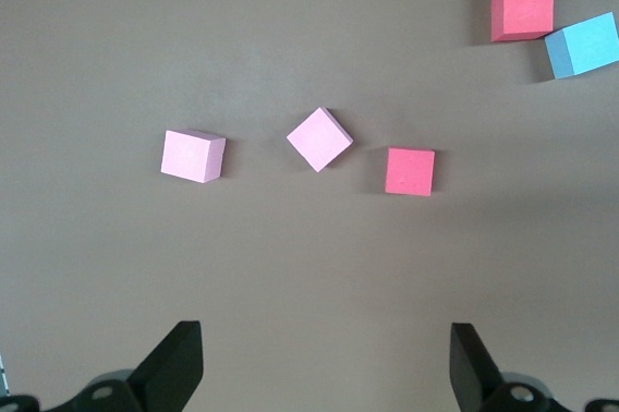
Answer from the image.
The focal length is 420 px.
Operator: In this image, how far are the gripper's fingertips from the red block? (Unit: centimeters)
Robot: About 41.5cm.
